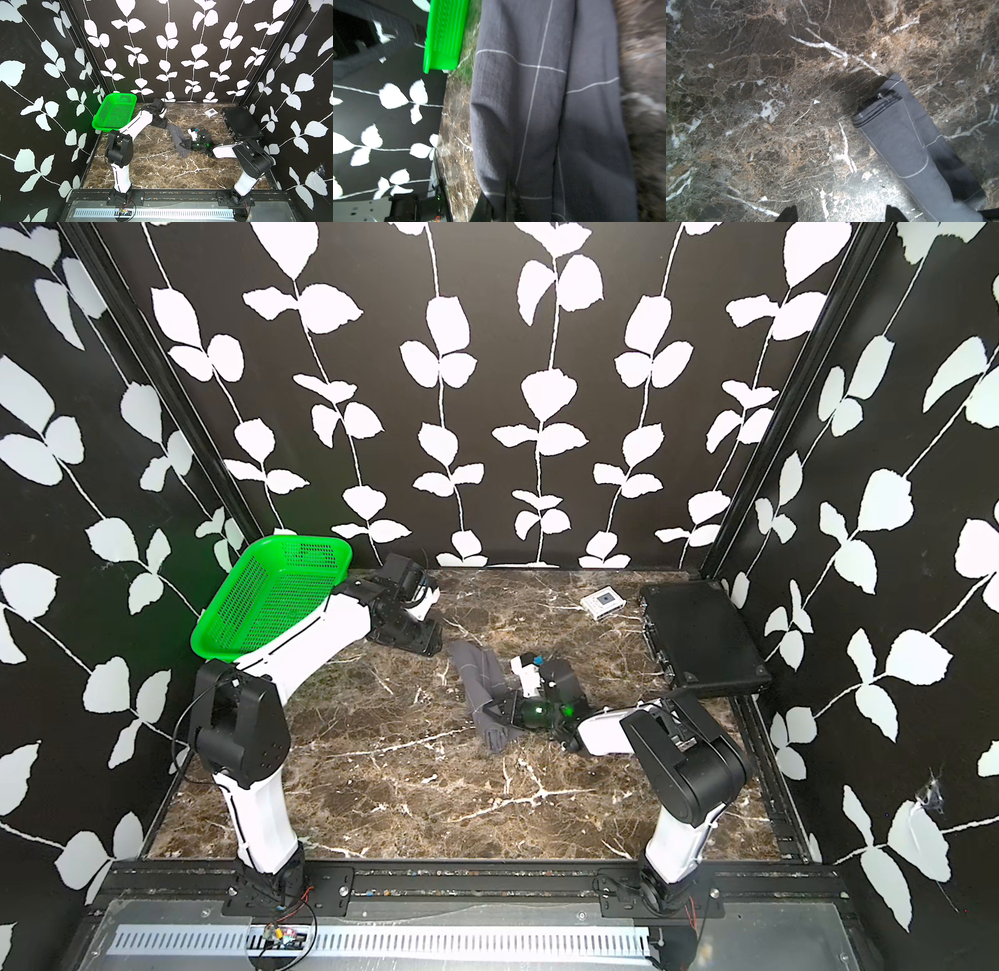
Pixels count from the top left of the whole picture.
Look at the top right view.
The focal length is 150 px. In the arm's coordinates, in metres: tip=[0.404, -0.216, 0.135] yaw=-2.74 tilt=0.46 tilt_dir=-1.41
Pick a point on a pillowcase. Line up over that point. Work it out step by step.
Pillowcase: at (910, 142)
Going straight down, the gripper lands at: (834, 166)
Offset right in the picture ≈ 0.079 m
Offset up in the picture ≈ 0.036 m
Picture right, in the arm's axes = (cos(yaw), sin(yaw)) = (cos(-2.74), sin(-2.74)) = (-0.920, -0.391)
Picture up, in the arm's axes = (-sin(yaw), cos(yaw)) = (0.391, -0.920)
Move = offset right × picture right + offset up × picture up = 0.079 × (-0.920, -0.391) + 0.036 × (0.391, -0.920) = (-0.059, -0.064) m
Target = tip + move = (0.404, -0.216) + (-0.059, -0.064) = (0.345, -0.280) m
Distance to move = √((-0.059)² + (-0.064)²) = 0.087 m
Lined up to begin with (within 0.02 m)? 0.087 ≥ 0.02, so no
